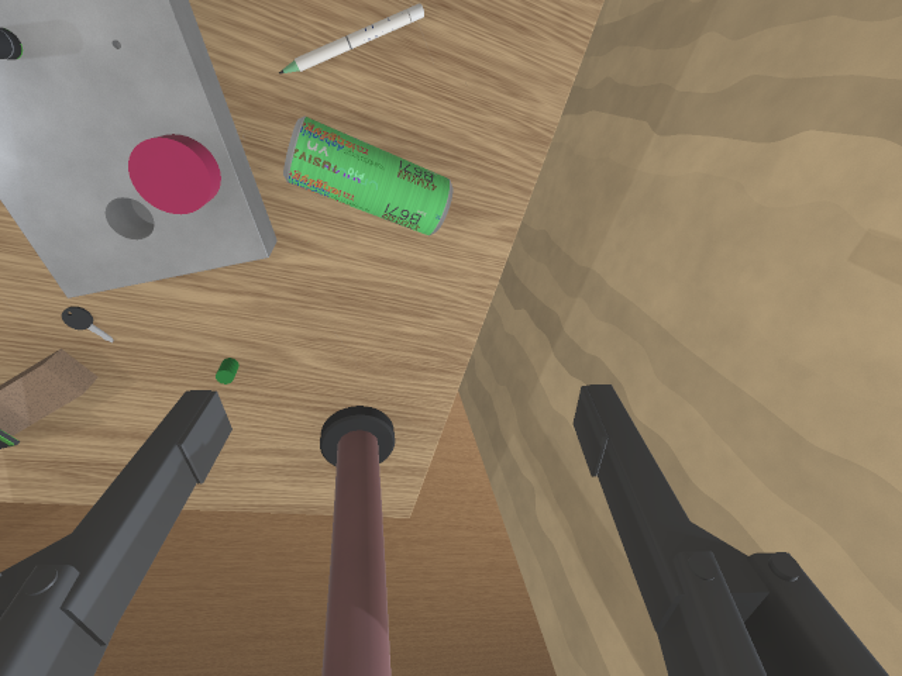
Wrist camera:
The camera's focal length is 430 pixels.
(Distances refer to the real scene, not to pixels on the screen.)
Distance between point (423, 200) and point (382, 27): 13.2 centimeters
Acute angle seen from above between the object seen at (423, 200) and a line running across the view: 24 degrees
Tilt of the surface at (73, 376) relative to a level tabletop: 89 degrees
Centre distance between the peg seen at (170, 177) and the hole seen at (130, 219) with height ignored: 5.8 centimeters
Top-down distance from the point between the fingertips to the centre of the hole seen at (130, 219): 18.3 centimeters
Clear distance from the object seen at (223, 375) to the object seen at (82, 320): 9.7 centimeters
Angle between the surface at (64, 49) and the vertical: 90 degrees
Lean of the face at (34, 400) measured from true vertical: 90 degrees
